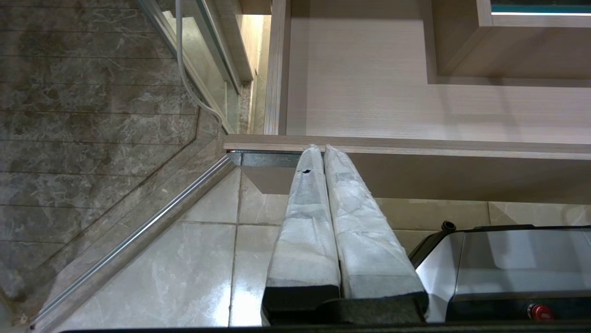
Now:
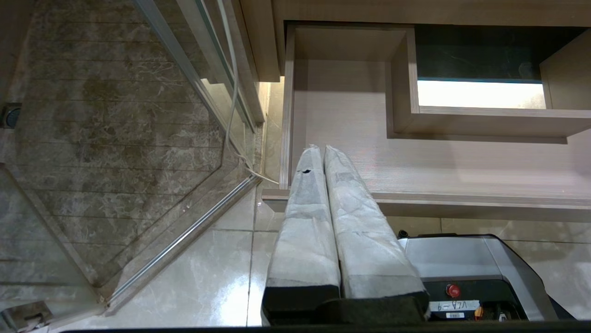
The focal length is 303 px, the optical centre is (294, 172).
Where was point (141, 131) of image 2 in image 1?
[93, 94]
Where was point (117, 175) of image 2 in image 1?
[58, 151]
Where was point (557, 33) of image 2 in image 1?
out of view
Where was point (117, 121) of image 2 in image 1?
[62, 82]
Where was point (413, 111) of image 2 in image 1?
[481, 23]
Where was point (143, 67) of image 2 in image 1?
[99, 16]
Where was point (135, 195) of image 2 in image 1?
[80, 177]
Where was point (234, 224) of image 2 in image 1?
[212, 215]
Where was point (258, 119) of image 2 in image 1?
[245, 78]
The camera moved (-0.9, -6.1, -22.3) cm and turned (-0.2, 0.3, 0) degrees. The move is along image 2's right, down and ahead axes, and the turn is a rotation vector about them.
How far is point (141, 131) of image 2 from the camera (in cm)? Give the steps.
Match in image 1: (93, 94)
Lens distortion: small
Corrected for the turn = (93, 94) rotated by (0.2, -0.3, 0) degrees = (91, 93)
Disparity in x = 91 - 141 = -50 px
Pixels from centre = 91 - 294 = -203 px
Depth = (focal length * move right - pixels from centre * move ahead) / disparity = (303 * (-0.9) - (-203) * (-22.3)) / (-50) = (-272.7 - 4526.9) / (-50) = -4799.6 / (-50) = 96.0 cm
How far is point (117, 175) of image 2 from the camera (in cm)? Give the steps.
Match in image 1: (58, 151)
Lens distortion: small
Corrected for the turn = (58, 151) rotated by (0.2, -0.3, 0) degrees = (55, 150)
Disparity in x = 55 - 117 = -62 px
Pixels from centre = 55 - 294 = -239 px
Depth = (focal length * move right - pixels from centre * move ahead) / disparity = (303 * (-0.9) - (-239) * (-22.3)) / (-62) = (-272.7 - 5329.7) / (-62) = -5602.4 / (-62) = 90.4 cm
